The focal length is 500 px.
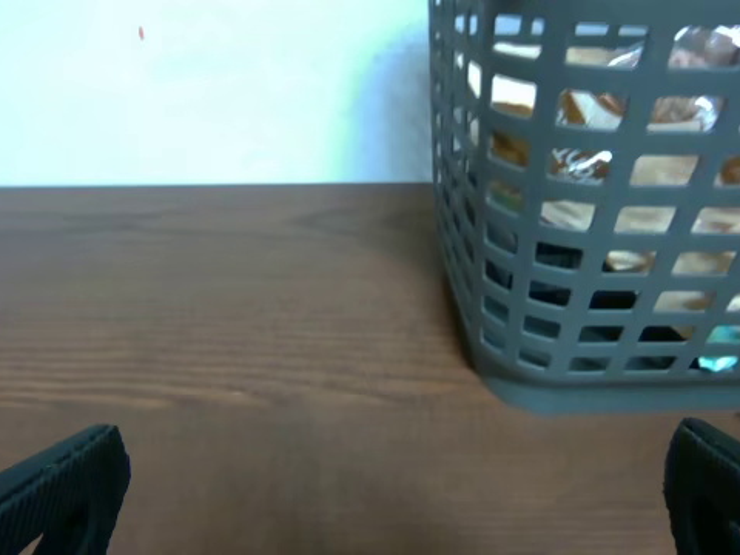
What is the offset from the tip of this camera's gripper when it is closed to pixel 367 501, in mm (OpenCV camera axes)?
(1, 82, 163)

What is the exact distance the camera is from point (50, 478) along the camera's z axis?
7.7 cm

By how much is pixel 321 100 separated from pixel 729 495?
55.6cm

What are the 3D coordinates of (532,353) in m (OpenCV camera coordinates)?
(0.090, 0.042, 0.279)

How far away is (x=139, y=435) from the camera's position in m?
0.290

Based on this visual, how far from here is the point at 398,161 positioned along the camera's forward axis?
60.5cm

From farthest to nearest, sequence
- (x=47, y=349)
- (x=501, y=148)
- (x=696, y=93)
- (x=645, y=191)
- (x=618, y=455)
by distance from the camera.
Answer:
(x=47, y=349) → (x=618, y=455) → (x=501, y=148) → (x=645, y=191) → (x=696, y=93)

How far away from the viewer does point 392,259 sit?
18.20 inches

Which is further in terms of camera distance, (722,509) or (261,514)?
(261,514)

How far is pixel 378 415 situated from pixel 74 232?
1.266 feet

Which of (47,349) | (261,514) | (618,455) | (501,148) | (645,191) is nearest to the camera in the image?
(645,191)

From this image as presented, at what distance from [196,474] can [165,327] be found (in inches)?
5.49

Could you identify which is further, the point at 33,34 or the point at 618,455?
the point at 33,34

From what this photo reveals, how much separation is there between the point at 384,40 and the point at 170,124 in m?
0.259

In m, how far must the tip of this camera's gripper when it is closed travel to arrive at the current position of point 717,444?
0.058

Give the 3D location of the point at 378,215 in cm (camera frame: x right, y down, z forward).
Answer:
(0.9, -6.7, 54.0)

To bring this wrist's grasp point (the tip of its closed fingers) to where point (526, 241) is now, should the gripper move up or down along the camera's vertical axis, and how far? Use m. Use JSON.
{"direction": "up", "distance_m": 0.051}

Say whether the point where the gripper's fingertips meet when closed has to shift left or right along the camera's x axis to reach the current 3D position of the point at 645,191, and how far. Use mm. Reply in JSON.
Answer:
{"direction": "right", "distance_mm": 113}

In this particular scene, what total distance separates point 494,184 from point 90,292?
345 millimetres

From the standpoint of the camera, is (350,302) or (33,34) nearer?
(350,302)

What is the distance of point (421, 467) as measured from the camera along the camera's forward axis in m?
0.276

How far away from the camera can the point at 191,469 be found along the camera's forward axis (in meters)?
0.272

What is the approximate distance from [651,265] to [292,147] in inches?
17.62

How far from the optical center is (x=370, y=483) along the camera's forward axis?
26.7 centimetres

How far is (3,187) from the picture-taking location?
594 mm

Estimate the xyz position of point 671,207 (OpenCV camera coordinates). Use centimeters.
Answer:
(12.6, -2.9, 21.0)

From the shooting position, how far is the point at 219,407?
30.9 cm
